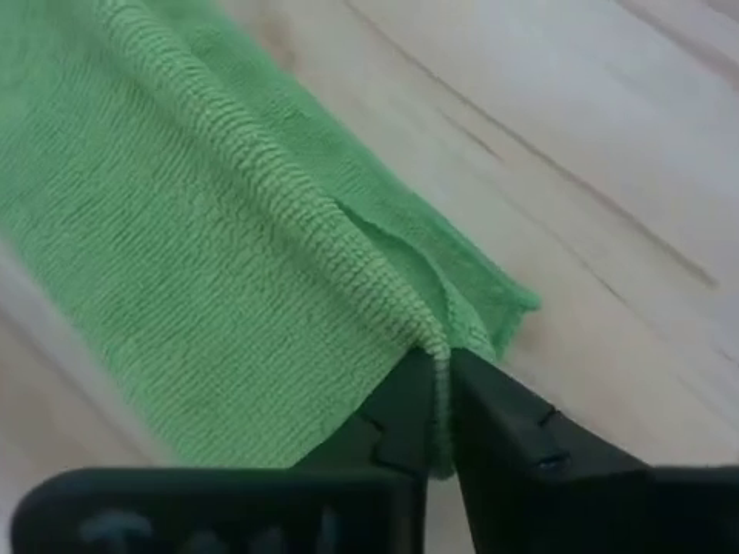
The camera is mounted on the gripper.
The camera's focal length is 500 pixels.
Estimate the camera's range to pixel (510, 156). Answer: 0.159 m
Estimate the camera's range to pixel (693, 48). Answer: 0.160 m
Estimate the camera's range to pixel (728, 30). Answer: 0.160 m
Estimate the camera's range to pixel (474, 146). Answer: 0.161 m
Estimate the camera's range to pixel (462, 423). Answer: 0.084 m
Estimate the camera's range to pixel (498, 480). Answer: 0.067 m
